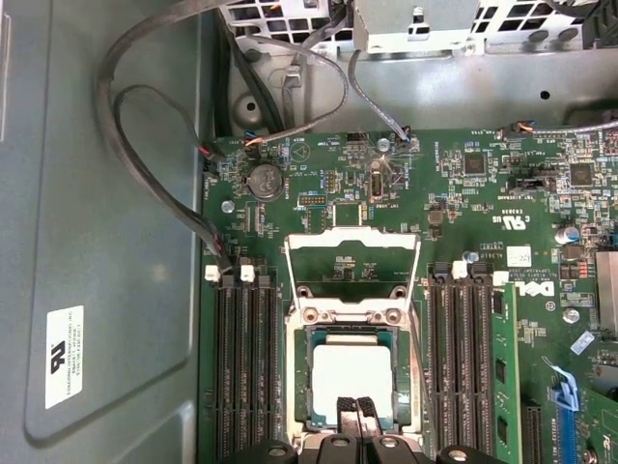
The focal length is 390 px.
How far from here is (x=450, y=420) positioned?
0.683 ft

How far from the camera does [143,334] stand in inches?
6.81

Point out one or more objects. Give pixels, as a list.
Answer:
- cpu cover (352, 239)

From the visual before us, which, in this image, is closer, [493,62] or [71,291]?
[71,291]

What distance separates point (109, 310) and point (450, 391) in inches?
6.93

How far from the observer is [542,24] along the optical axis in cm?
22.5

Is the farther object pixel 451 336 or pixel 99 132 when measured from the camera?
pixel 451 336

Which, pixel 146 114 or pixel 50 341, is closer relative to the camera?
pixel 50 341

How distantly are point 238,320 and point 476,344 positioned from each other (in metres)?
0.13

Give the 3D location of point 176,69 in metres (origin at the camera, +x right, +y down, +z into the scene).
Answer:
(-0.072, -0.090, 0.206)

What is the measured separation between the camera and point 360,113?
0.804ft

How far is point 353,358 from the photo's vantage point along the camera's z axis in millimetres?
210

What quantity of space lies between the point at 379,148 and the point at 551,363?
0.504 feet

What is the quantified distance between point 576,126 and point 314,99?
0.511 feet

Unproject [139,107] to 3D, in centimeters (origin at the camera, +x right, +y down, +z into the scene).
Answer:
(-7.6, -5.7, 17.0)

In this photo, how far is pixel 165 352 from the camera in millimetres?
193

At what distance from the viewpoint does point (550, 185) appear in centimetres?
21.5

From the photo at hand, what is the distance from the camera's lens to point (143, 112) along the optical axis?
17.4cm
